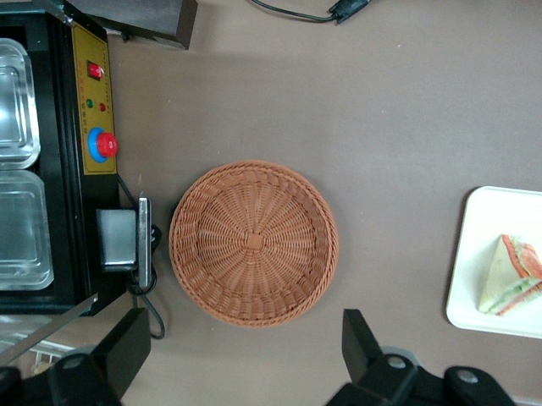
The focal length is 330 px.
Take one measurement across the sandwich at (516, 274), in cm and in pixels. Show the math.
Real size: about 12.3 cm
Edge pixels: (506, 311), (526, 244)
Size in the image = sqrt((526 - 506)^2 + (311 - 244)^2) = 70 px
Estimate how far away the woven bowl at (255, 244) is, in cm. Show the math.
Real size: about 28.8 cm
Edge pixels: (169, 244), (337, 244)
Size in the image = 337 - 169 = 168 px
Depth = focal length * real size / size in the image = 330 * 28.8 / 168 = 56.6 cm
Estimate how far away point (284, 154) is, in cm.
59.4
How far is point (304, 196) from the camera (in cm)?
56.0
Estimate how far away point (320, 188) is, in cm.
59.8
